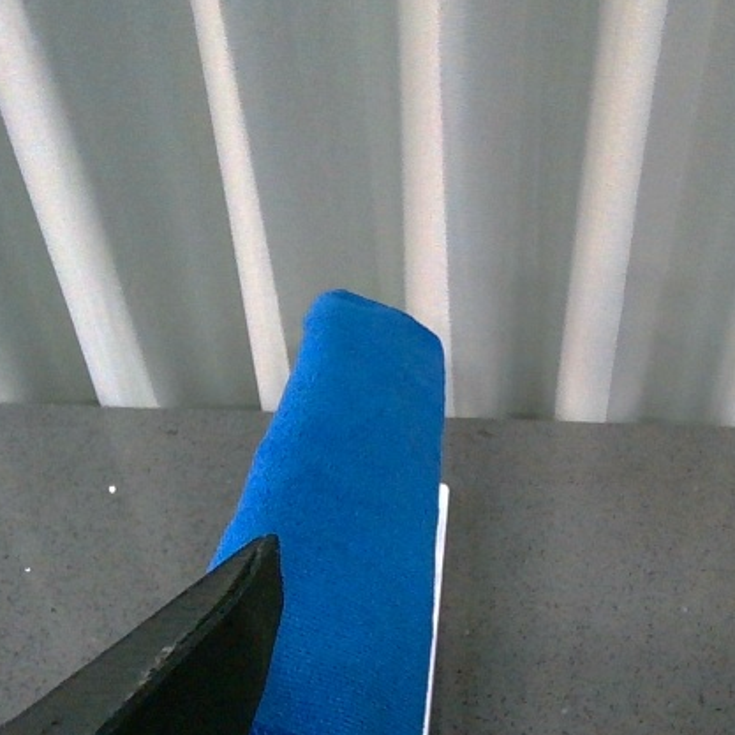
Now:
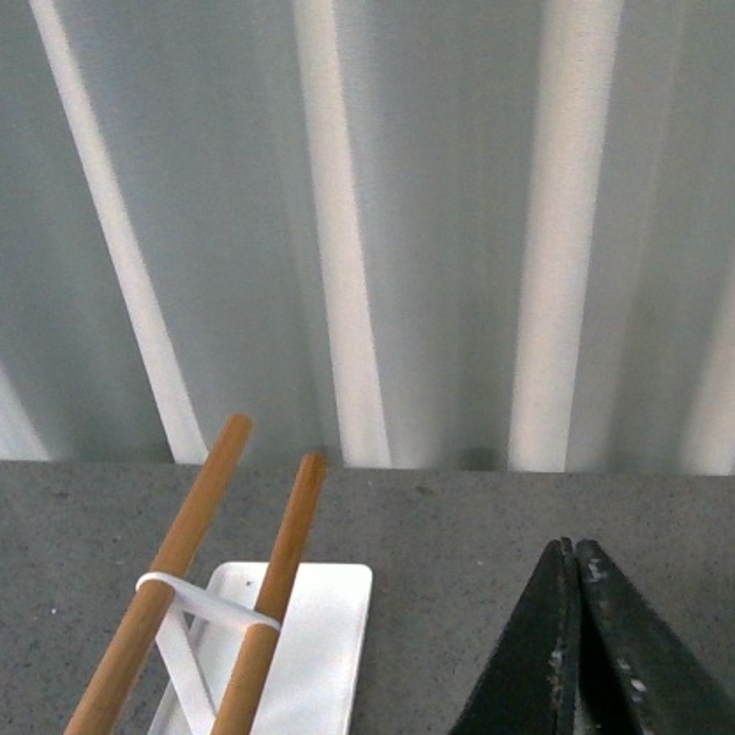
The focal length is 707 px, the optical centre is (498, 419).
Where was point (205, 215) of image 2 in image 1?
[312, 189]
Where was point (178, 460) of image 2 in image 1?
[265, 408]
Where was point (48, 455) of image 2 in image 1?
[157, 402]
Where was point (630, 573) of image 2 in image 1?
[667, 496]
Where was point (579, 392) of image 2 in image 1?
[620, 346]
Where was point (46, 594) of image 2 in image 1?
[173, 503]
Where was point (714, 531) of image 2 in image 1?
out of view
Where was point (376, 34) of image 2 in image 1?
[468, 36]
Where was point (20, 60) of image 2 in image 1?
[174, 60]
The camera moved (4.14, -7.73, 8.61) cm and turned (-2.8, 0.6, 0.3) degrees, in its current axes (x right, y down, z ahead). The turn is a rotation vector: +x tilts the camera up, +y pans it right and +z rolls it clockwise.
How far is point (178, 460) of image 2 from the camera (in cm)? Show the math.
Match in image 1: (265, 408)
Lens distortion: small
Corrected for the turn = (265, 408) rotated by (2.8, -0.6, -0.3) degrees = (256, 375)
Shift in y = 375 − 460 = -85 px
Pixels from centre = 375 − 419 = -44 px
Depth = (focal length × move down − pixels from centre × move ahead) ÷ shift = (707 × (-7.73) − (-44) × 8.61) ÷ (-85) = (-5465.11 − (-378.84)) ÷ (-85) = -5086.27 ÷ (-85) = 59.8 cm
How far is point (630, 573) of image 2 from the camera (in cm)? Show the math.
Match in image 1: (667, 496)
Lens distortion: small
Corrected for the turn = (667, 496) rotated by (2.8, -0.6, -0.3) degrees = (659, 460)
Shift in y = 460 − 573 = -113 px
Pixels from centre = 460 − 419 = 41 px
Depth = (focal length × move down − pixels from centre × move ahead) ÷ shift = (707 × (-7.73) − 41 × 8.61) ÷ (-113) = (-5465.11 − 353.01) ÷ (-113) = -5818.12 ÷ (-113) = 51.5 cm
